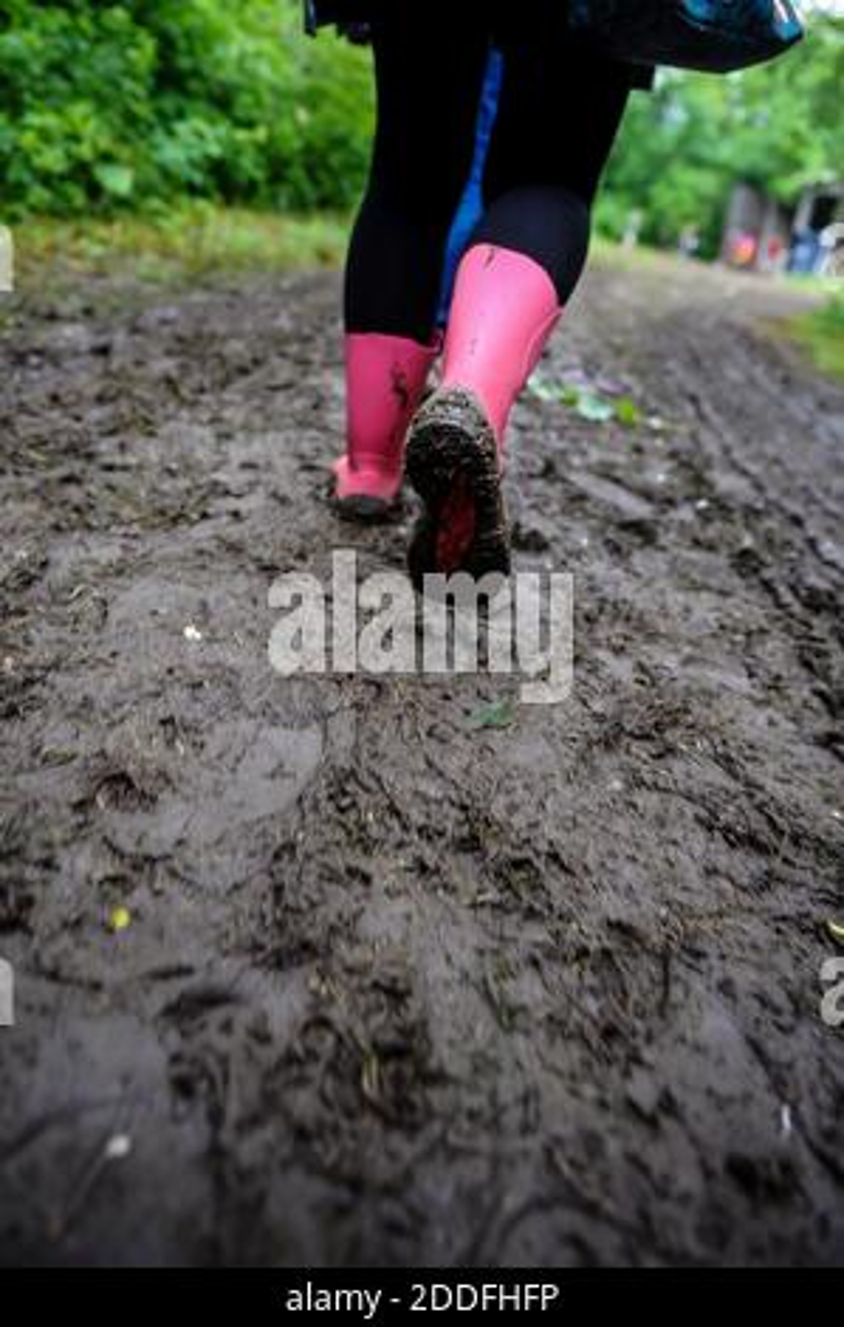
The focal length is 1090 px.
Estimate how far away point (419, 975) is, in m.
0.854
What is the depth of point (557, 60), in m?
1.071
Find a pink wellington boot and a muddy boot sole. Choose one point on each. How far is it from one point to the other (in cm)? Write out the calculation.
Pink wellington boot: pixel (478, 413), depth ≈ 101.5 cm
Muddy boot sole: pixel (458, 478), depth ≈ 103.0 cm
Gap across the image ≈ 6.1 cm
Depth gap = 103.0 - 101.5 = 1.5 cm
Straight-line distance = √(gap across the image² + depth gap²) = √(6.1² + 1.5²) = 6.3 cm
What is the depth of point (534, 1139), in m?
0.767
